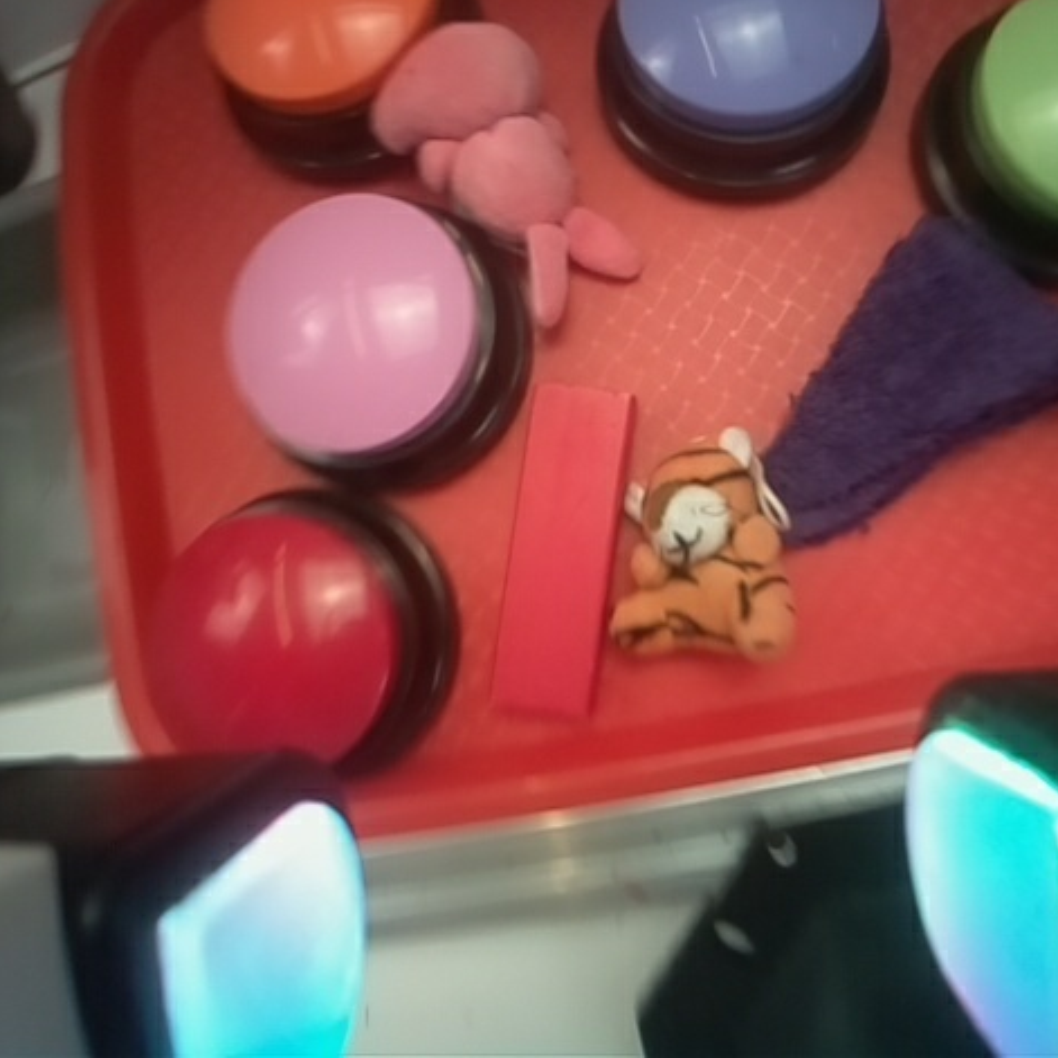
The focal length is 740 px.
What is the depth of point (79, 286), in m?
0.21
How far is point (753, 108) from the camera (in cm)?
19.1
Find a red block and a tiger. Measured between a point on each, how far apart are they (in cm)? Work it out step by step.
Red block: pixel (562, 549), depth: about 20.4 cm
Tiger: pixel (701, 582), depth: about 19.1 cm
Offset across the image: about 3.8 cm
Depth offset = 20.4 - 19.1 = 1.3 cm
Distance = sqrt(offset across the image^2 + depth offset^2) = sqrt(3.8^2 + 1.3^2) = 4.0 cm
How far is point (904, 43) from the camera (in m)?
0.22
